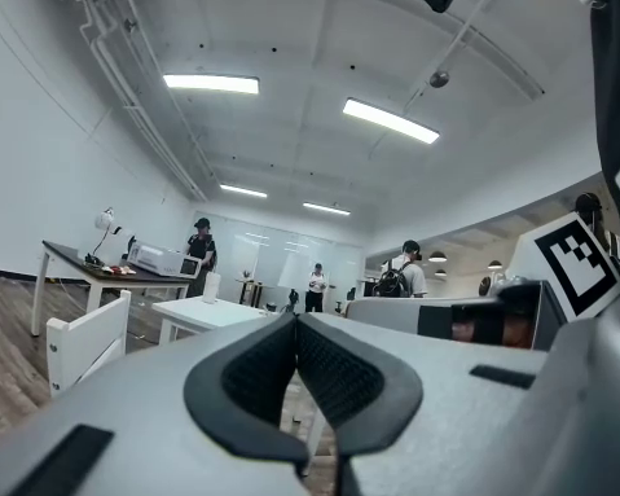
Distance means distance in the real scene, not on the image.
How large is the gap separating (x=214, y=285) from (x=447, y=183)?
4150mm

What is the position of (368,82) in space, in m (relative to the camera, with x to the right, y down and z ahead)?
(0.869, -2.296, 2.120)

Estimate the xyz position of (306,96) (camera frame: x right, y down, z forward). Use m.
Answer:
(-0.031, -2.417, 2.567)

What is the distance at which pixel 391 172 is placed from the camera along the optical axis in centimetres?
431.1

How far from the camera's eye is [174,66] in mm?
1868

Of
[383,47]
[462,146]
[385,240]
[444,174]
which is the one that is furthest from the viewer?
[385,240]

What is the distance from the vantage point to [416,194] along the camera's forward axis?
419.4 centimetres

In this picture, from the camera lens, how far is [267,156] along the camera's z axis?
4.408m

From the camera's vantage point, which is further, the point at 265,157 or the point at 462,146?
the point at 265,157

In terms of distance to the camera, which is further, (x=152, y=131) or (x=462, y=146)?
(x=462, y=146)

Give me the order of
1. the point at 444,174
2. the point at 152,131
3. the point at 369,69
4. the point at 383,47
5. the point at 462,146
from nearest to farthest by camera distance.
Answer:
the point at 383,47 → the point at 369,69 → the point at 152,131 → the point at 462,146 → the point at 444,174

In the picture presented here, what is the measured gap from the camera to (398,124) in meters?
1.883

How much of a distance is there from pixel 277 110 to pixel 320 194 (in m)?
3.036

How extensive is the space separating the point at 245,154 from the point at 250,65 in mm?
2609

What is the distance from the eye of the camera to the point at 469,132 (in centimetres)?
251.3

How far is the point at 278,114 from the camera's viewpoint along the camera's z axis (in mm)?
3026

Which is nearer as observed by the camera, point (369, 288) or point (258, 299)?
point (369, 288)

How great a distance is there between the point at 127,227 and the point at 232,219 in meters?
2.881

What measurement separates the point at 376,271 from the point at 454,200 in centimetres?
342.9

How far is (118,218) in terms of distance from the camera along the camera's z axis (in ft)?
8.424

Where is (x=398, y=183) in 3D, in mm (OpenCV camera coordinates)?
(2318, -1637, 4688)

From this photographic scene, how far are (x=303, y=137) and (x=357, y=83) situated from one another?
1656mm

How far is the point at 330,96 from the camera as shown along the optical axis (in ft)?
8.243
